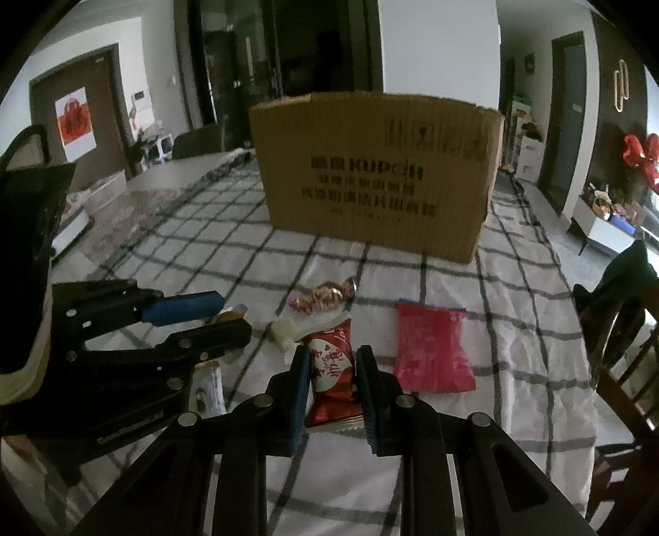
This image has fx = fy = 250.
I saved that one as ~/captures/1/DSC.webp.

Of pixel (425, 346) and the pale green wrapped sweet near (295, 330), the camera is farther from the pale green wrapped sweet near (295, 330).
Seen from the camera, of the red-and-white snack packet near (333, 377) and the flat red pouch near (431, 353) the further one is the flat red pouch.
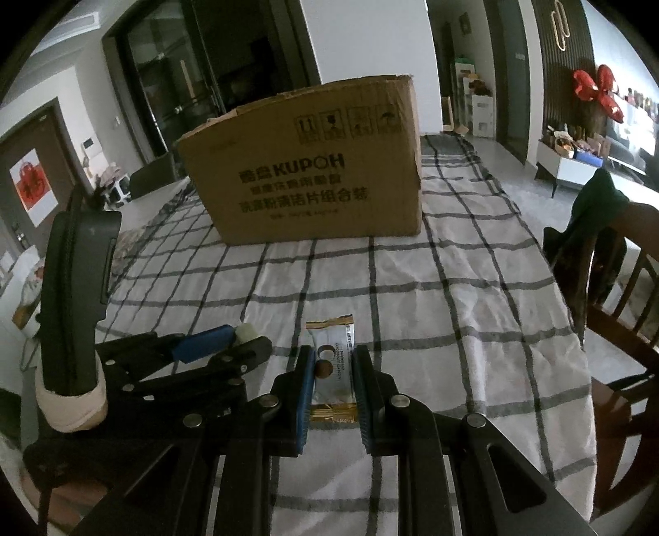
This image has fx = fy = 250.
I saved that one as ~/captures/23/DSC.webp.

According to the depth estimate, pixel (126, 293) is 29 cm from the camera.
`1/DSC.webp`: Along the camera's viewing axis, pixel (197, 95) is 139 cm out.
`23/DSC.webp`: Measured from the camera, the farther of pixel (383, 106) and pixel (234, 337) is pixel (234, 337).
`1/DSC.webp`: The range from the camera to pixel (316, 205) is 25 cm.
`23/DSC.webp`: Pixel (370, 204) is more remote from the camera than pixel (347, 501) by 12 cm.
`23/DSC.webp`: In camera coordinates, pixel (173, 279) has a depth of 28 cm.
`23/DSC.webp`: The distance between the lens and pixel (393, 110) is 15 cm.
